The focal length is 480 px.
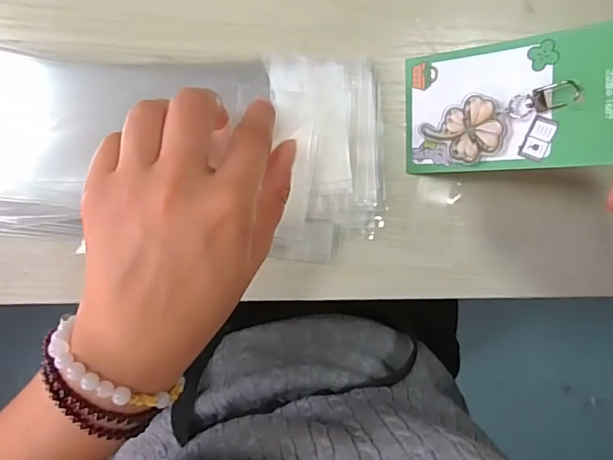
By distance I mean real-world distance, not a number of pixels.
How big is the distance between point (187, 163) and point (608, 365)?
90.3 cm

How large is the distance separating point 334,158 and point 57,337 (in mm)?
163

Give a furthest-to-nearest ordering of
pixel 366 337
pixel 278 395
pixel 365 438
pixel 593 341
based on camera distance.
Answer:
pixel 593 341
pixel 366 337
pixel 278 395
pixel 365 438

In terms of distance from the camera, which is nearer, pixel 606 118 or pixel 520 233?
pixel 606 118

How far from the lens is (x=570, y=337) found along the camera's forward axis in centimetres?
88.5

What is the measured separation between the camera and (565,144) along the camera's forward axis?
232 mm

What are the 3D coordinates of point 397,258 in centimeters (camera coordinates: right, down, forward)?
(5.5, 1.7, 28.5)

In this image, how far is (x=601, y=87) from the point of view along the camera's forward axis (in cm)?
22.2

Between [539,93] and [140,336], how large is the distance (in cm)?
21.7

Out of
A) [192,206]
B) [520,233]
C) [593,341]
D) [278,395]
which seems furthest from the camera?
[593,341]

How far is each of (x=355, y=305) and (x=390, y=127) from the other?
0.678 feet

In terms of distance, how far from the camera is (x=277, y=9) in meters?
0.264

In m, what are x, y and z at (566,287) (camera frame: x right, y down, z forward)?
(0.161, 0.036, 0.294)

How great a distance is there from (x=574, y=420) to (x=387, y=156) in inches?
33.65

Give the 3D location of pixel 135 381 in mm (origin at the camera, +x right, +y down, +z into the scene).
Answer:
(-74, 66, 211)

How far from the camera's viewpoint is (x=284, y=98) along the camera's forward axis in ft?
0.865

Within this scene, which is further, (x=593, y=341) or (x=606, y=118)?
(x=593, y=341)

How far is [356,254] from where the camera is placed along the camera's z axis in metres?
0.280

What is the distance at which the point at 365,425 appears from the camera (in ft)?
0.909

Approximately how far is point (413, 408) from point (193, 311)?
0.211 m

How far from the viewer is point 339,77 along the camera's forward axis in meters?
0.268

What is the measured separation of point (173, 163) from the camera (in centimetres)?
19.9

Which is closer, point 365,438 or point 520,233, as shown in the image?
point 365,438
